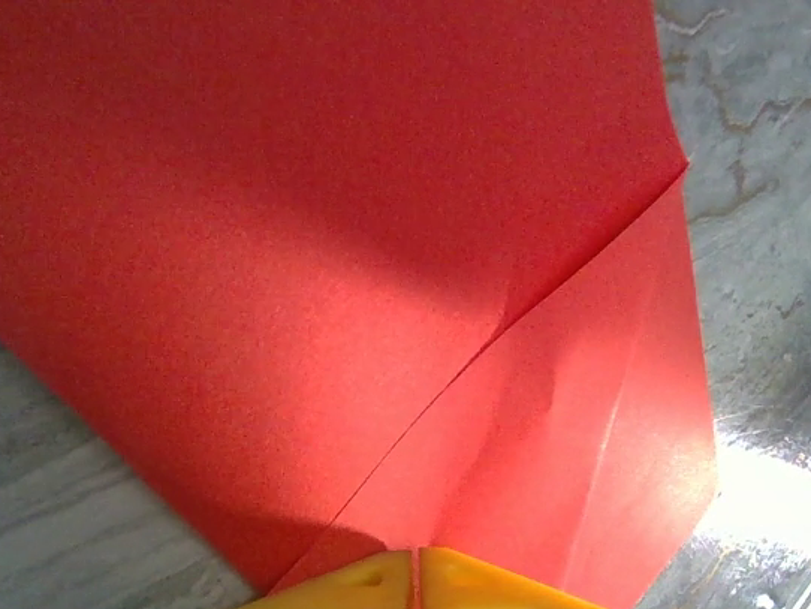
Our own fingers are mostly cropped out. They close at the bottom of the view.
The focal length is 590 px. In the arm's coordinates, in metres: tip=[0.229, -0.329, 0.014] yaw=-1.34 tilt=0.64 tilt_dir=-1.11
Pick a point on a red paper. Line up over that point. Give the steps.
Red paper: at (344, 261)
Where the gripper would land: (407, 577)
Gap right in the image ≈ -0.010 m
Gap up in the image ≈ 0.052 m
Image right, in the arm's axes = (cos(yaw), sin(yaw)) = (cos(-1.34), sin(-1.34)) = (0.229, -0.973)
Image up, in the arm's axes = (-sin(yaw), cos(yaw)) = (0.973, 0.229)
Move = gap right × image right + gap up × image up = -0.010 × (0.229, -0.973) + 0.052 × (0.973, 0.229) = (0.048, 0.022) m
Target = tip + move = (0.229, -0.329) + (0.048, 0.022) = (0.277, -0.307) m
Distance to move = √(0.048² + 0.022²) = 0.053 m
Already lined up (within 0.02 m)? 0.053 ≥ 0.02, so no
